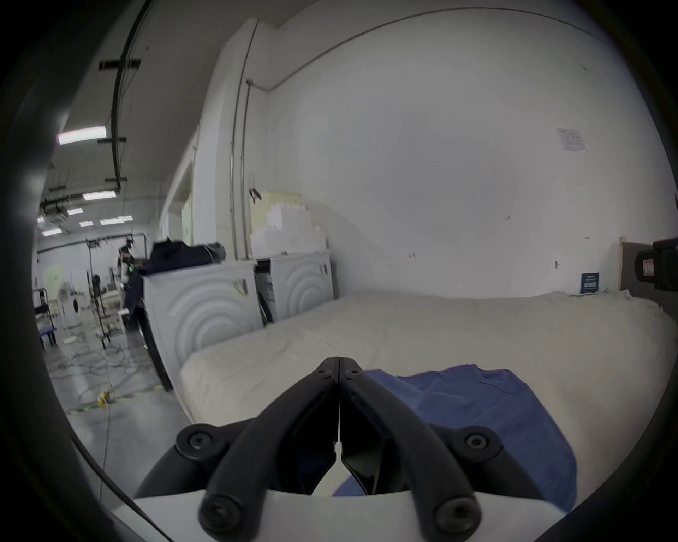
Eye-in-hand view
Which would the camera see as farther away: the spot at pixel (178, 207) or the spot at pixel (366, 334)?
The spot at pixel (178, 207).

Could you figure out which of the spot at pixel (432, 252) and the spot at pixel (206, 338) is farther away?
The spot at pixel (432, 252).

Please tell me the depth of the spot at pixel (495, 283) as seen from the camera. I need it in cm.
98.0cm.

Need depth of the spot at pixel (374, 156) from the camera. I need it in cm.
130.7cm.

Depth to the spot at pixel (189, 256), please. I need it in cm.
81.5cm.

what's the real distance the spot at pixel (432, 252) to the spot at pixel (206, 338)
I need it in cm.
134.0cm.

